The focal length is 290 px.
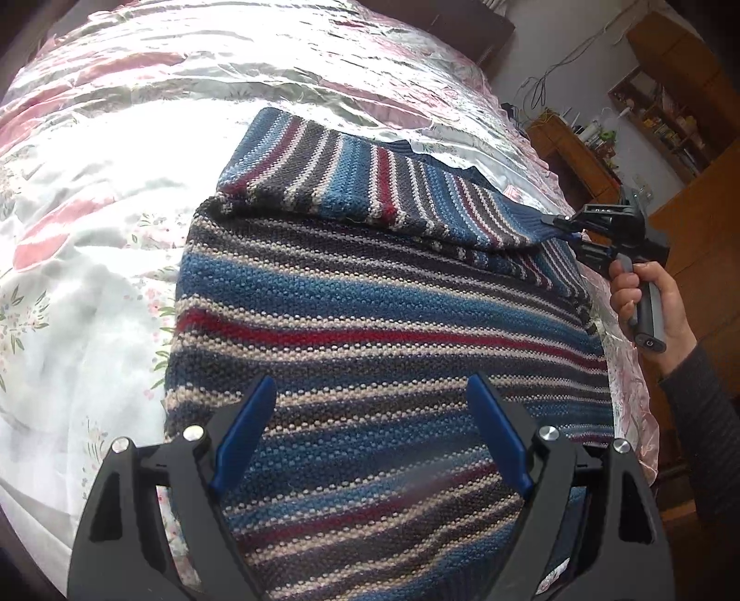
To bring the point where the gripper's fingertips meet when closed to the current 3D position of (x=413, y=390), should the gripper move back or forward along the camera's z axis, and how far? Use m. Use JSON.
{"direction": "forward", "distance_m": 0.046}

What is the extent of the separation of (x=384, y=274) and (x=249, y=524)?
0.190 m

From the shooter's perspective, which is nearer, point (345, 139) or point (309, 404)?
point (309, 404)

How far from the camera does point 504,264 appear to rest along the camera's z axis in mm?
285

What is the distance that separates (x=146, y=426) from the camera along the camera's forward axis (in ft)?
0.311

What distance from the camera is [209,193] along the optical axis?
186 millimetres

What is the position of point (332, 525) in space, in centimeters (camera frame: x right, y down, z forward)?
(-2.0, 11.3, 11.2)

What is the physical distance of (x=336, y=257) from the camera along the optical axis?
0.209 meters

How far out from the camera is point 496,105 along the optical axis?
100.0 cm

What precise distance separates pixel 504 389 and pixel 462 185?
0.871 ft

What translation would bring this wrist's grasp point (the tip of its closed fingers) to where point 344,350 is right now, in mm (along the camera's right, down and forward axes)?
(-16, -7, 40)

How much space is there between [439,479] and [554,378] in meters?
0.177

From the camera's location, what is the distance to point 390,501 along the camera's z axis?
0.129m

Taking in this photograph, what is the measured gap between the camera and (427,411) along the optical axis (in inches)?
6.87

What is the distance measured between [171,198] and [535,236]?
398mm

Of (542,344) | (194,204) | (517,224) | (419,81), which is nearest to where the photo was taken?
(194,204)

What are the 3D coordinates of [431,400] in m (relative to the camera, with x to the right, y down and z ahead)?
(0.040, 0.064, 0.179)

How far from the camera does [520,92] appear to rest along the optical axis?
1449mm

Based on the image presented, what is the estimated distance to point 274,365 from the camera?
0.149 m

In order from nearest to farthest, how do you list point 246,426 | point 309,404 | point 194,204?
point 246,426
point 309,404
point 194,204

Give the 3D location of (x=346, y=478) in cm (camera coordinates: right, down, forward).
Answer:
(-1.3, 9.2, 12.9)

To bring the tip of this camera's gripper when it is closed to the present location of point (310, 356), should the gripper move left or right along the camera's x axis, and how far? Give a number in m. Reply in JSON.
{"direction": "left", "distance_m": 0.035}

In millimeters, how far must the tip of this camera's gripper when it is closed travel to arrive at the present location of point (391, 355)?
53

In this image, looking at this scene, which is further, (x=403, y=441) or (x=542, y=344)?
(x=542, y=344)

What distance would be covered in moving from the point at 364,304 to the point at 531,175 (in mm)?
680

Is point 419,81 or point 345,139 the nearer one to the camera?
point 345,139
